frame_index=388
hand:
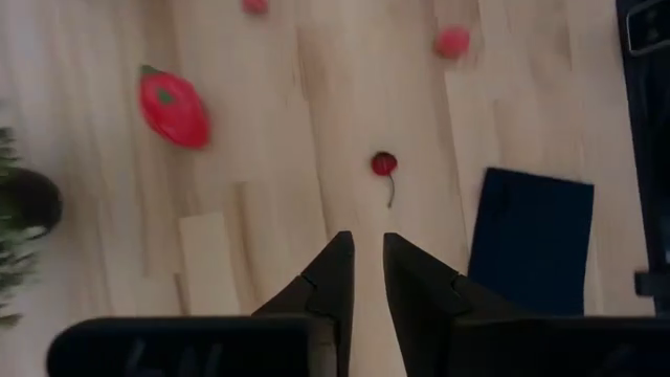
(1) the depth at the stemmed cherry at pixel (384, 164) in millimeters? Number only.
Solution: 315
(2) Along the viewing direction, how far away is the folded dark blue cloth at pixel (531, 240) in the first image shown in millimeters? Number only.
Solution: 334
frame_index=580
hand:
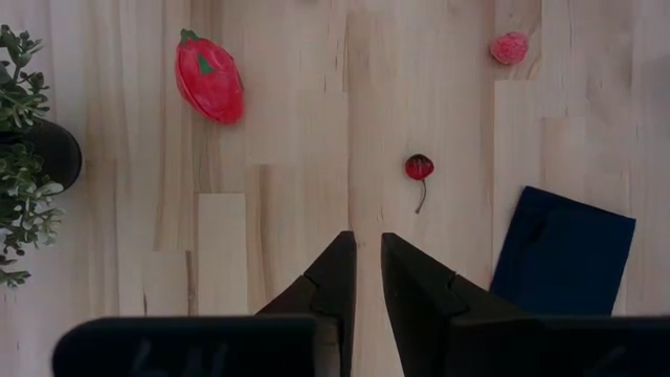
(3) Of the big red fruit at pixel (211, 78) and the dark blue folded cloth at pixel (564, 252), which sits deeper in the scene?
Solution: dark blue folded cloth
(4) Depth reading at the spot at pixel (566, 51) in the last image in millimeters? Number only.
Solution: 323
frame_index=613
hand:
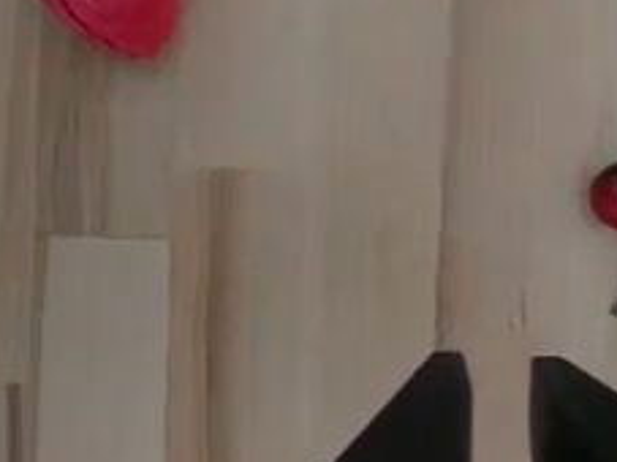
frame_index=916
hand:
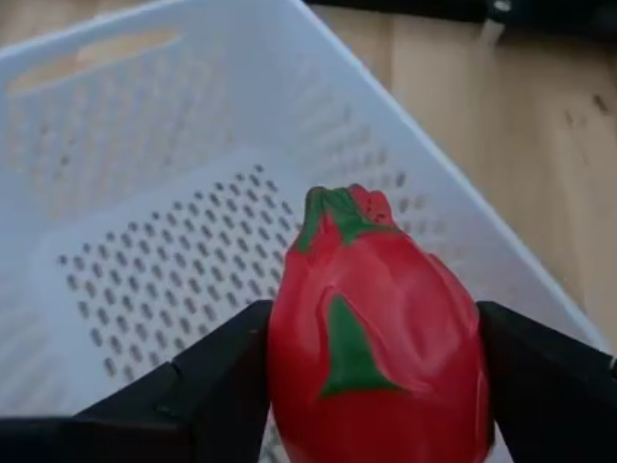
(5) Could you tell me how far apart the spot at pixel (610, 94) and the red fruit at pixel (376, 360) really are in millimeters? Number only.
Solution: 286
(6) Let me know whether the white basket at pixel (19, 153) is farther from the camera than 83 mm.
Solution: yes
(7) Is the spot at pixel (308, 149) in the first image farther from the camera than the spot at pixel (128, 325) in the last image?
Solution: yes
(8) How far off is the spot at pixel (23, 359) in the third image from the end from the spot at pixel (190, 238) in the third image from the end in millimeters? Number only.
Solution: 179
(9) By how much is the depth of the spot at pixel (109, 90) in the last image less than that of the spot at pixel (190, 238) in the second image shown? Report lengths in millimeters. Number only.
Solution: 111
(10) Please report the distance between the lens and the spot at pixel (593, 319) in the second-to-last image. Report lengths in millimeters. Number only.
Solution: 307
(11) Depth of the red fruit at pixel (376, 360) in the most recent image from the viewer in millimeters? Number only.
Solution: 81
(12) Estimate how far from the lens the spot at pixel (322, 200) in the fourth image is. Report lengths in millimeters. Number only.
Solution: 103
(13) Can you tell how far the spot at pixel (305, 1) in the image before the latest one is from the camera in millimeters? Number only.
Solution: 309
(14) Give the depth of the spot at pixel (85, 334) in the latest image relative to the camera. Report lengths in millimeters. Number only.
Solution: 199
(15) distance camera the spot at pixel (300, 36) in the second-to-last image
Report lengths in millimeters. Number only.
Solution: 310
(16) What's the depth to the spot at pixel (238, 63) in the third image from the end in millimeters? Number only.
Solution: 301
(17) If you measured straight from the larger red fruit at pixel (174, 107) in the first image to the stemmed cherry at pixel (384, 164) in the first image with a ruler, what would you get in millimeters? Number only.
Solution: 186
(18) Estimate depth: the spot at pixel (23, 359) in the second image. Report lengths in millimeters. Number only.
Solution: 296
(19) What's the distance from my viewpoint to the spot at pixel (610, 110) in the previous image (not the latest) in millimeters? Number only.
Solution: 306
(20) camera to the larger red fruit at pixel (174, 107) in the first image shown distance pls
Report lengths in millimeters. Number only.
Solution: 272
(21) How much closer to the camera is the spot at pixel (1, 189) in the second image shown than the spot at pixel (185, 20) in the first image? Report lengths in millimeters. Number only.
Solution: 143
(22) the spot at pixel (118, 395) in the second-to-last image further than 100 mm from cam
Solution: yes
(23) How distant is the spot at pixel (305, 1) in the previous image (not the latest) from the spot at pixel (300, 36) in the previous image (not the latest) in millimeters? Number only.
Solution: 12
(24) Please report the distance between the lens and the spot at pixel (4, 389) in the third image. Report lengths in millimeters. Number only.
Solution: 316
